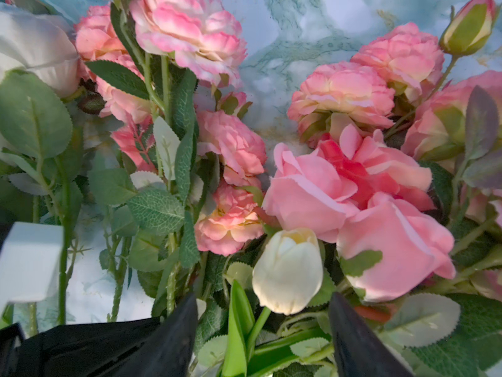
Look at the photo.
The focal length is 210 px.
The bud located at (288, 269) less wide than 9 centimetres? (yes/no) Yes
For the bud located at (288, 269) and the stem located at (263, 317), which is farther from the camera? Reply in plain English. Checking the bud located at (288, 269) against the stem located at (263, 317), the farther from the camera turns out to be the stem.
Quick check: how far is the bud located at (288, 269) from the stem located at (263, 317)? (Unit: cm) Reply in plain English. The real-world distance between the bud located at (288, 269) and the stem located at (263, 317) is approximately 5 centimetres.
